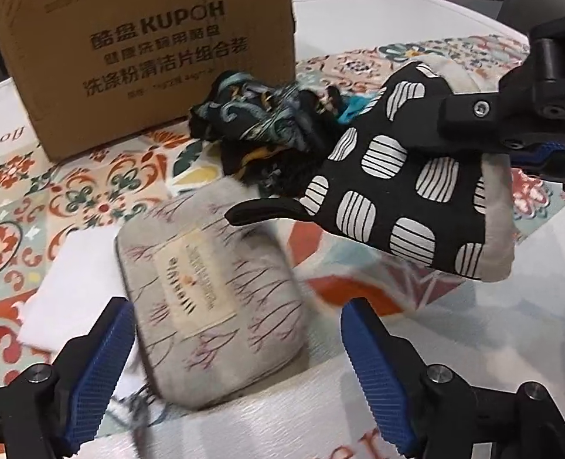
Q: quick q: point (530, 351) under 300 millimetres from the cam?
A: Yes
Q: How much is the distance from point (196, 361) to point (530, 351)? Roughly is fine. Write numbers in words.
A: One hundred seventy millimetres
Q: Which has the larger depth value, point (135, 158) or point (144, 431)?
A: Point (135, 158)
